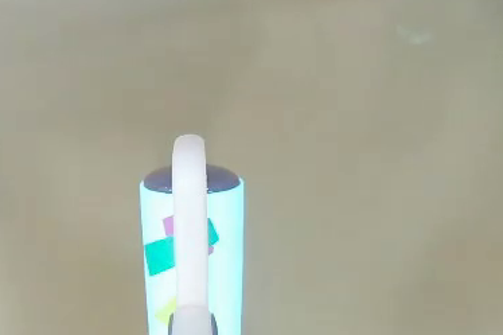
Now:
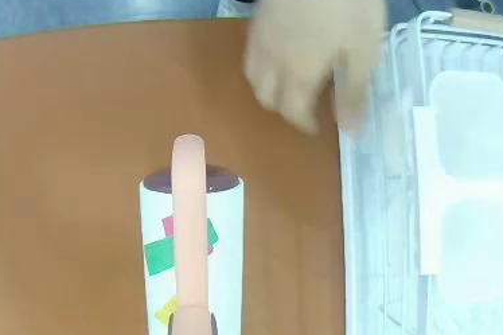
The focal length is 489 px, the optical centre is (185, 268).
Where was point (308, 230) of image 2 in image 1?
[209, 26]
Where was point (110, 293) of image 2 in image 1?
[16, 121]
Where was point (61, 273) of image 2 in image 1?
out of view
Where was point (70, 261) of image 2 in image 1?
out of view
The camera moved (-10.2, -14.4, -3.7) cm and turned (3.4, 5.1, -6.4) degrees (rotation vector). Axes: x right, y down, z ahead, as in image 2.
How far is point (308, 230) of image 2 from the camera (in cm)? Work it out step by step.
Match in image 1: (209, 26)
Lens distortion: too large to triangulate
Estimated depth: about 42.4 cm
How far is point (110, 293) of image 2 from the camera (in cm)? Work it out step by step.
Match in image 1: (16, 121)
Lens distortion: too large to triangulate
Estimated depth: about 42.5 cm
